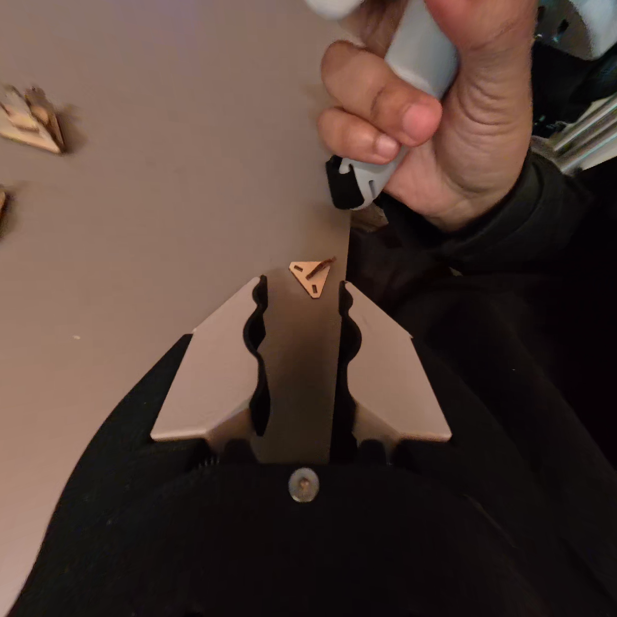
* **farther object (pixel (40, 469) | pixel (258, 181)):** pixel (258, 181)
* **lens-to-grey table near (150, 200) distance (millimetres):** 157
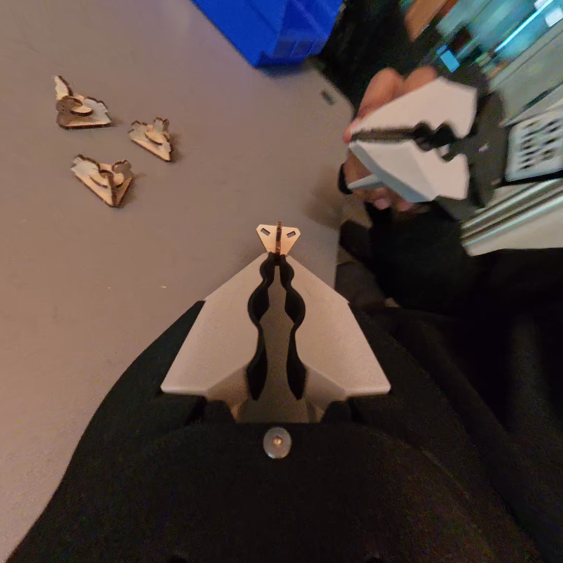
* **farther object (the bare grey table near (91, 304) | pixel (467, 18)):** pixel (467, 18)
* **lens-to-pixel (277, 7) distance (millimetres):** 278
